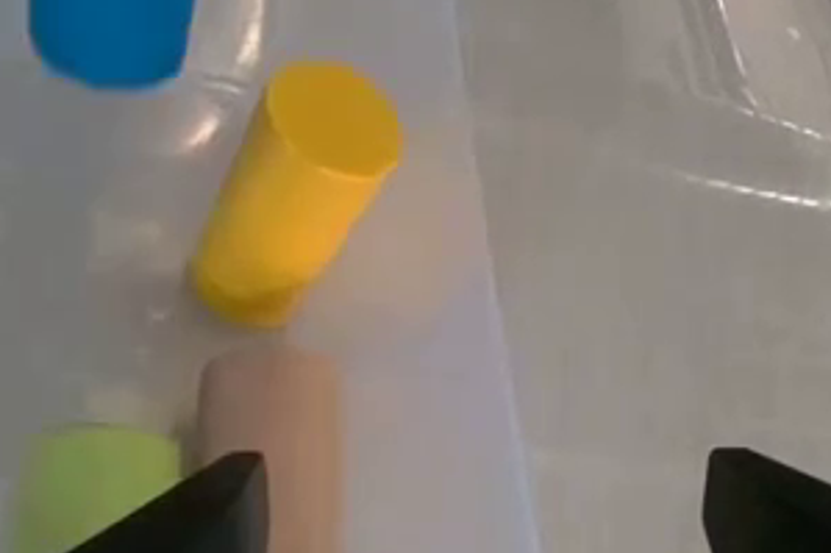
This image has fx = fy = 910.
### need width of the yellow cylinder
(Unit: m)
about 0.029 m

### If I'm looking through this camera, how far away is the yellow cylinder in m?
about 0.180 m

